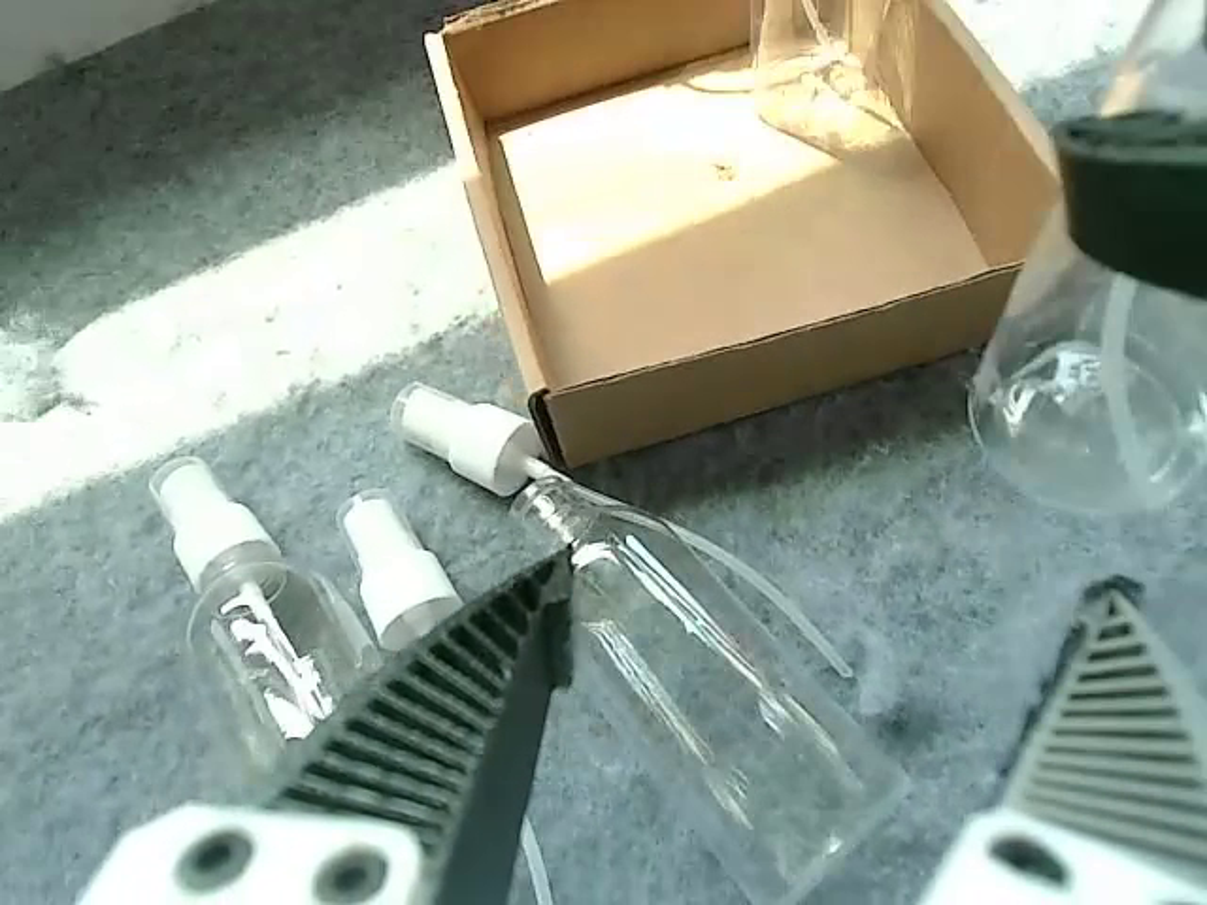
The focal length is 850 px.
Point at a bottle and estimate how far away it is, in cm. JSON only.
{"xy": [781, 783], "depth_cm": 20.3}
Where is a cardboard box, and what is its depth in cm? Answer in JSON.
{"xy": [698, 272], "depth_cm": 27.2}
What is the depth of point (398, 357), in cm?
27.5
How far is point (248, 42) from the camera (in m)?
0.360
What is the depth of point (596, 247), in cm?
28.2
